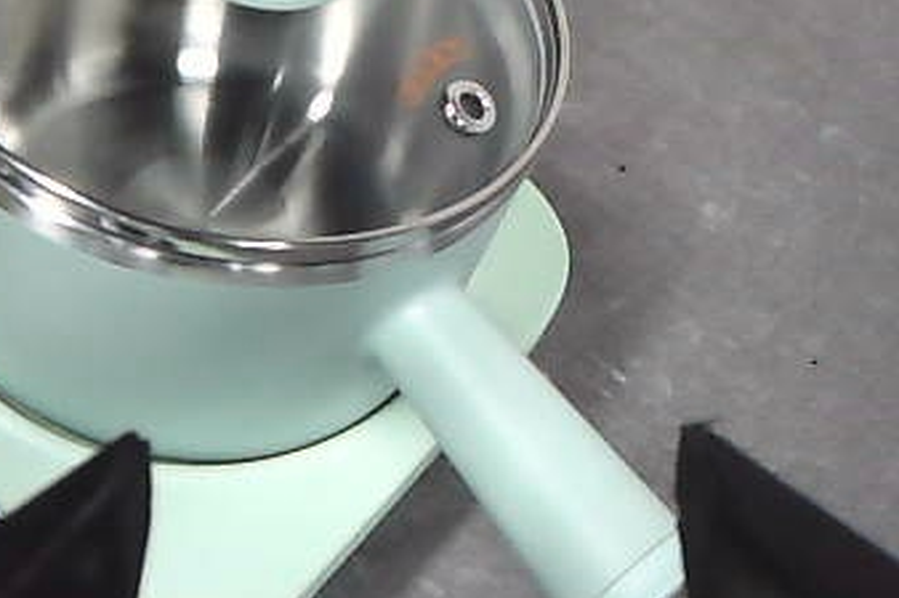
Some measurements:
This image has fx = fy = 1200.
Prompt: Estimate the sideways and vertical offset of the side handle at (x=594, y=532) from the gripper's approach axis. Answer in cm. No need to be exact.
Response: Right: 4cm, down: 8cm

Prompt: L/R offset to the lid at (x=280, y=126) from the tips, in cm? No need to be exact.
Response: Left: 3cm

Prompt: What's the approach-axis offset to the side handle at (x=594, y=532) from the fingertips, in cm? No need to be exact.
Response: About 9cm

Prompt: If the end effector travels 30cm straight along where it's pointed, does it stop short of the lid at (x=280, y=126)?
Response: No

